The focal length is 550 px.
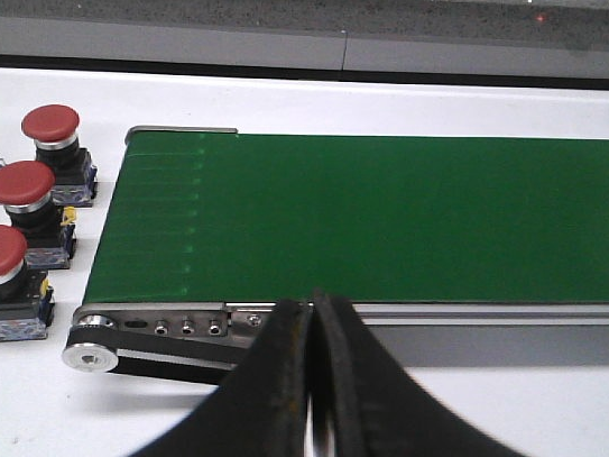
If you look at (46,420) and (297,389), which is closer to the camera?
(297,389)

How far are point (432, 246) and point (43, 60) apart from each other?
0.45 m

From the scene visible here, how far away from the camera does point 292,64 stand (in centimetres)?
57.1

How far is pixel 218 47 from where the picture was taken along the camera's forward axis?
55.2 centimetres

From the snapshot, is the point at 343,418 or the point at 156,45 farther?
the point at 156,45

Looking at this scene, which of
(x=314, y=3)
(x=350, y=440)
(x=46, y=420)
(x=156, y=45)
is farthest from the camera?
(x=156, y=45)

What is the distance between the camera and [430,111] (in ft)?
1.81

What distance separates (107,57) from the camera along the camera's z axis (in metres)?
0.56

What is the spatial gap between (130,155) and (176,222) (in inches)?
2.89

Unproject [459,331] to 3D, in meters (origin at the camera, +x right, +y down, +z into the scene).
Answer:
(0.106, 0.071, 0.381)

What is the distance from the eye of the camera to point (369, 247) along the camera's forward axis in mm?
336

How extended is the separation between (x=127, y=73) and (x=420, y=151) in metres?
0.33

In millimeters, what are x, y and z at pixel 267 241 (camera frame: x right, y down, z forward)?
(-22, 8, 334)

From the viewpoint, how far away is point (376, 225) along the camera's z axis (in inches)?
13.74

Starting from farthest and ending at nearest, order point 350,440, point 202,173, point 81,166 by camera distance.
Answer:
point 81,166 → point 202,173 → point 350,440

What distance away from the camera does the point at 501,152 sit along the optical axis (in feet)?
1.33

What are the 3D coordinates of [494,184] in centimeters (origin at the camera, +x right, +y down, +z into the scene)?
(13.1, -3.0, 38.0)

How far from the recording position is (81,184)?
0.42 m

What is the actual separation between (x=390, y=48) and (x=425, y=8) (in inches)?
2.15

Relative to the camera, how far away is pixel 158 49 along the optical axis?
554 millimetres

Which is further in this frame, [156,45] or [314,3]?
[156,45]

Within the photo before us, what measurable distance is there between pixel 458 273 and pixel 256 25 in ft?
1.10

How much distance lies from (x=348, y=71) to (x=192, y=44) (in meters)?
0.16
